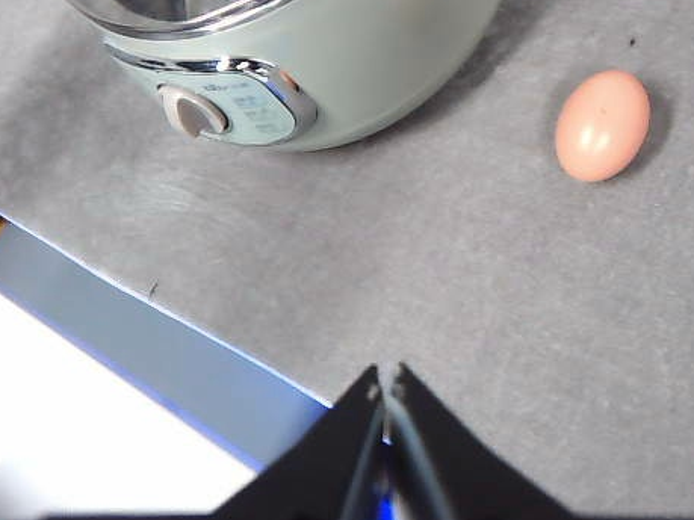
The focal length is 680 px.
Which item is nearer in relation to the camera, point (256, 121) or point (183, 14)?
point (256, 121)

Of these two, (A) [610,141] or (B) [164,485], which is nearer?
(A) [610,141]

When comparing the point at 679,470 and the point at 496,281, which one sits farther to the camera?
the point at 496,281

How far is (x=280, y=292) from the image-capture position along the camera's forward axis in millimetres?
417

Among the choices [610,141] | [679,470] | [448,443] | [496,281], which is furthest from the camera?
[496,281]

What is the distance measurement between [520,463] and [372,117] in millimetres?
199

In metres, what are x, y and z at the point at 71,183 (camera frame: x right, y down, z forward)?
(-0.205, -0.057, 0.524)

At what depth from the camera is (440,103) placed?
0.412m

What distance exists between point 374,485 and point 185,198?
0.391 m

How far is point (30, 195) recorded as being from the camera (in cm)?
53.9

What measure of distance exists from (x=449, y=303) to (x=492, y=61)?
152 mm

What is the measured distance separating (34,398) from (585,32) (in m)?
0.412

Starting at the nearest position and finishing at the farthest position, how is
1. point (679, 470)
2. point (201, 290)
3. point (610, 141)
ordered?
point (679, 470) → point (610, 141) → point (201, 290)

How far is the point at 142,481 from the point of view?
0.403 m

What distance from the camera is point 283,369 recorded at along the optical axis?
0.400 metres

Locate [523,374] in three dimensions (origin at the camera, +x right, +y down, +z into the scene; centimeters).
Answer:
(8.9, 5.8, 34.1)

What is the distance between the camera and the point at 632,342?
323 mm

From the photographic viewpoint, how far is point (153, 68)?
0.353m

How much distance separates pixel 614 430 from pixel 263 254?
0.748ft

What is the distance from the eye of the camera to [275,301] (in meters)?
0.416

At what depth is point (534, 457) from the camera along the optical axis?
32.6 cm

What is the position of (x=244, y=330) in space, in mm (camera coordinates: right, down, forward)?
(-62, 43, 420)

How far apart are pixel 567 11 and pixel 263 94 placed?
0.624 ft
